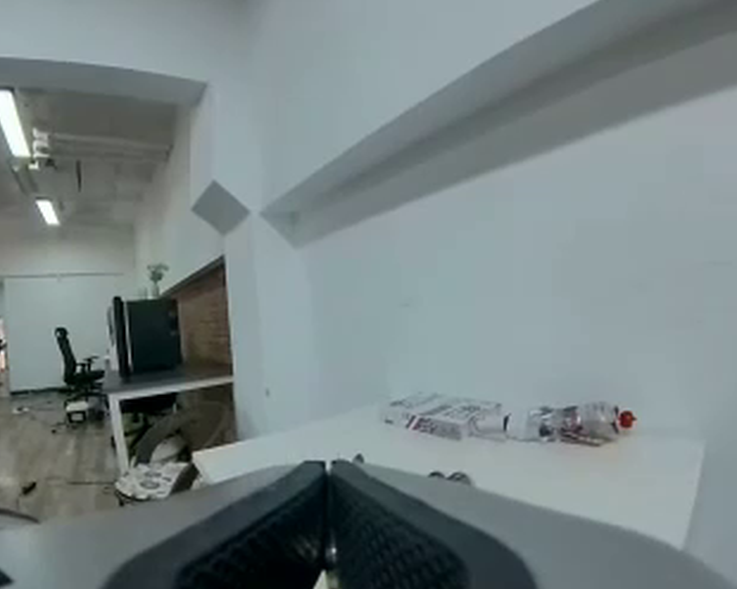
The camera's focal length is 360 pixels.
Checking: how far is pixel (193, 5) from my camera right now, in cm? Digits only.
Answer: 133.5
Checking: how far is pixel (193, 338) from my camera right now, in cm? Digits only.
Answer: 317.7
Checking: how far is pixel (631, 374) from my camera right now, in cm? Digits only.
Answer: 59.1
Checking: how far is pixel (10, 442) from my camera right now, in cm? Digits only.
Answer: 241.4
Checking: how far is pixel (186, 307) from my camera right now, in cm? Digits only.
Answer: 328.9
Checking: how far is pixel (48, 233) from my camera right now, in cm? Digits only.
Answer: 429.7
